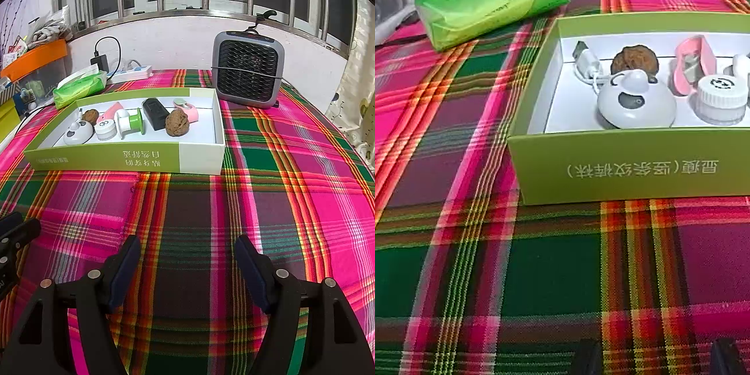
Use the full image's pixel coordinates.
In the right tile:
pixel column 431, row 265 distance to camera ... 6.6 inches.
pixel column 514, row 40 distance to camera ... 13.3 inches.
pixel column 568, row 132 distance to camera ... 6.0 inches.
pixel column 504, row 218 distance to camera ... 7.1 inches.
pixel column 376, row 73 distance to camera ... 13.9 inches.
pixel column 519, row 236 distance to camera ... 6.7 inches.
